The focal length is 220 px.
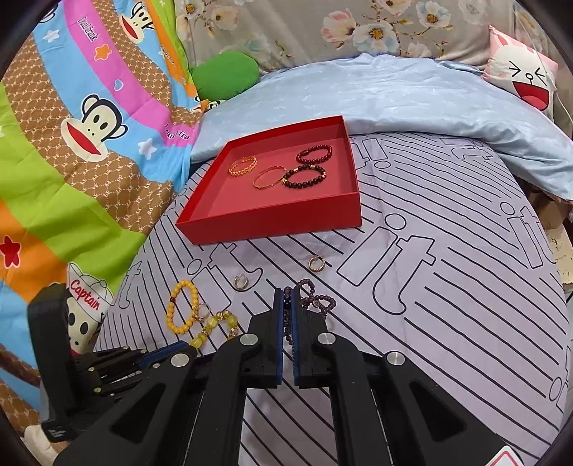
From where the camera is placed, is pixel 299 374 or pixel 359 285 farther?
pixel 359 285

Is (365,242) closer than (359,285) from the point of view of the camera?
No

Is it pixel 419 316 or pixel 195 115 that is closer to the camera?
pixel 419 316

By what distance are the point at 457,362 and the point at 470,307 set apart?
0.052 metres

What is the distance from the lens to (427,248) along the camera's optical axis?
0.651ft

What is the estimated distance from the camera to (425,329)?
0.154 metres

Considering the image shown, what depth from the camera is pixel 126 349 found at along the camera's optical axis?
162mm

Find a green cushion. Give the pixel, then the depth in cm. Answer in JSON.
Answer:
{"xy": [226, 74], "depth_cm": 79.5}

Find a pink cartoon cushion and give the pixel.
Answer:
(523, 77)

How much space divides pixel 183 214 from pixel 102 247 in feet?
0.783

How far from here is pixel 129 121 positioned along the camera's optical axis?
43.2 centimetres

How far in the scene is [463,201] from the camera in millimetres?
214

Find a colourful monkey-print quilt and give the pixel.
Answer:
(72,143)

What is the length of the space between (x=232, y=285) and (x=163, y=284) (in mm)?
124

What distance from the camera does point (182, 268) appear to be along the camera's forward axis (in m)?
0.294

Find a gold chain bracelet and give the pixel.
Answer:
(244, 166)

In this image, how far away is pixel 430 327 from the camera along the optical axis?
0.153 meters

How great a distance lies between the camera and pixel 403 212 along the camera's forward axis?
0.237 m

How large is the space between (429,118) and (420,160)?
12.2cm

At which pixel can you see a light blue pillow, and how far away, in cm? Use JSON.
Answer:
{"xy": [412, 93], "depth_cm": 39.8}

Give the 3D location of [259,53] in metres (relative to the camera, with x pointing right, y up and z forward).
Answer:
(-0.145, 0.957, 0.825)

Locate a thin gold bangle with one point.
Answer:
[269,176]

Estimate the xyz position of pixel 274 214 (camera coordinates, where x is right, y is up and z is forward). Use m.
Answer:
(-0.015, 0.029, 0.241)
